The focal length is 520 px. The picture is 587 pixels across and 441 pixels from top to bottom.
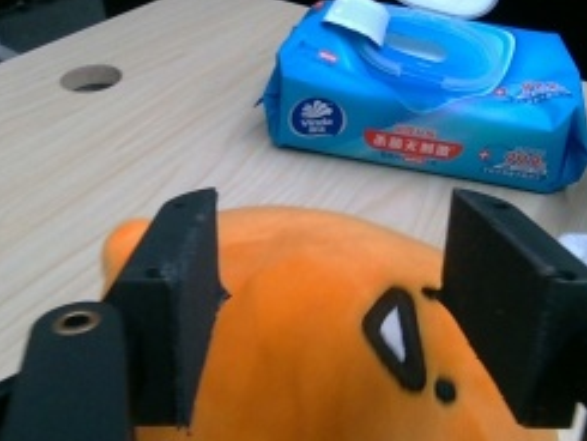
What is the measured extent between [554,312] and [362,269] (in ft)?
0.225

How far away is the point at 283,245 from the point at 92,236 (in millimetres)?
189

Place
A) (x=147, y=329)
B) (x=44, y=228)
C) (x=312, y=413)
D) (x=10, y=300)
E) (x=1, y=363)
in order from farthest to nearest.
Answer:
(x=44, y=228) → (x=10, y=300) → (x=1, y=363) → (x=312, y=413) → (x=147, y=329)

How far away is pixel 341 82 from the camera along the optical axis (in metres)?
0.316

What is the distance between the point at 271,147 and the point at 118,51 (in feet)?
0.667

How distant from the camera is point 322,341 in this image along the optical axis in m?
0.122

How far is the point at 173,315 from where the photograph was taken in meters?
0.070

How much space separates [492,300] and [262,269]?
5.4 centimetres

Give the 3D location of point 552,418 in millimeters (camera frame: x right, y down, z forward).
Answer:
(38, 29, 78)

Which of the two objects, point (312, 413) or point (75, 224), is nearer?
point (312, 413)

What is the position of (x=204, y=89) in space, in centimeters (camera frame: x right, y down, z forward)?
(-7.1, -10.5, 41.2)

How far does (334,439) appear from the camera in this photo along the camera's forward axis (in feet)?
0.375

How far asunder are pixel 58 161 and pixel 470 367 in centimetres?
30.7

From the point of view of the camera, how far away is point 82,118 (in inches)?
14.73

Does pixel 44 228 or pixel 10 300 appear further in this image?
pixel 44 228

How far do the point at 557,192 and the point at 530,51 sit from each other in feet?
0.326

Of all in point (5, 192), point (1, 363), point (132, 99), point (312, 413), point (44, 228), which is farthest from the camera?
point (132, 99)

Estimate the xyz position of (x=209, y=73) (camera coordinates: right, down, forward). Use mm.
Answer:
(-71, -125, 433)

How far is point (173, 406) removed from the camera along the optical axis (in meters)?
0.074

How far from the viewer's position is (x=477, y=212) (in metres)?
0.093

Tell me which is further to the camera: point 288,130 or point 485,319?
point 288,130

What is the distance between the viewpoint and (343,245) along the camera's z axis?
0.146m

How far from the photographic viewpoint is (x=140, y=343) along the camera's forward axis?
0.071m
